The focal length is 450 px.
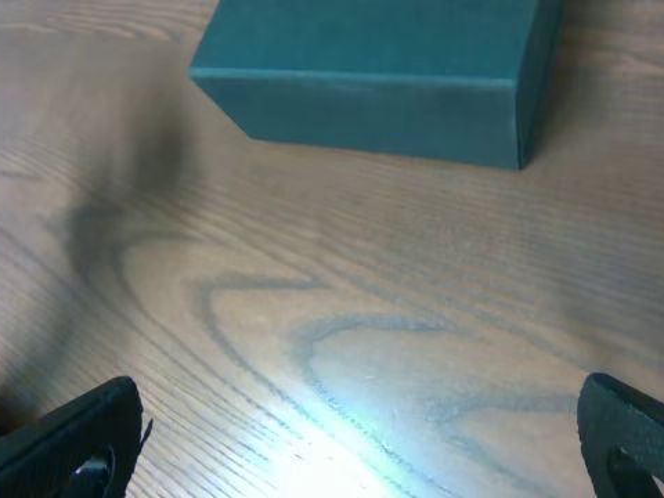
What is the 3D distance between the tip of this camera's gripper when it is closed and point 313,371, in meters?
0.192

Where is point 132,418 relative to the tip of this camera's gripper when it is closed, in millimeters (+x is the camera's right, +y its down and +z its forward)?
(-46, 1, 1)

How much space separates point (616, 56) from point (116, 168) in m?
0.415

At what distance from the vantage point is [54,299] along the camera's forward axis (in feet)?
1.347

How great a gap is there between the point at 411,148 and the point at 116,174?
0.292m

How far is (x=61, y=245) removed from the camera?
0.430 meters

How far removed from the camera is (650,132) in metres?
0.239

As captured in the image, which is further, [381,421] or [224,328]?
[224,328]

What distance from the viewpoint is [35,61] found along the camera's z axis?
574 mm

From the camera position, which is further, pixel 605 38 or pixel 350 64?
pixel 605 38

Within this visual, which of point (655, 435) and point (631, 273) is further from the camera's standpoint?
point (631, 273)

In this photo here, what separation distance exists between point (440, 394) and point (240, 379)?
13.4 cm

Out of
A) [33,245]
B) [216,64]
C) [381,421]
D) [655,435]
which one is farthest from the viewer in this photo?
[33,245]

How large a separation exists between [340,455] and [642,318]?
17.6cm

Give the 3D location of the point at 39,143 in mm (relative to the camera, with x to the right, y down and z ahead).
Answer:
(-323, -117, 508)

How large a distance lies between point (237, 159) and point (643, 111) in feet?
0.928

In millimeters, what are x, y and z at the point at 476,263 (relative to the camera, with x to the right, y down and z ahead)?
(84, 8, 258)

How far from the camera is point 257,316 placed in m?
0.312

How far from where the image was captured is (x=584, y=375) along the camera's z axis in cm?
21.7

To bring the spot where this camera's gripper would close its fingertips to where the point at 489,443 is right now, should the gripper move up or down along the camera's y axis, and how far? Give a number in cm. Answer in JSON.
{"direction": "down", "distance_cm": 6.6}

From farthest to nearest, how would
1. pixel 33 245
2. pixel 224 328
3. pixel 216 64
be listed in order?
pixel 33 245 > pixel 224 328 > pixel 216 64

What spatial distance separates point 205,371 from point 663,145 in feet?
1.031

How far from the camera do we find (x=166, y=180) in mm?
397

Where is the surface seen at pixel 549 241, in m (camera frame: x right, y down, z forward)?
(0.122, -0.004, 0.244)

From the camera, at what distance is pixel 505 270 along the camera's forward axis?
0.820 ft

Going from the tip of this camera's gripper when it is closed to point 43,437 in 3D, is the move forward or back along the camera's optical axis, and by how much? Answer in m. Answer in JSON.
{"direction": "back", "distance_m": 0.023}

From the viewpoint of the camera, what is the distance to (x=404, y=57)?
8.72 inches
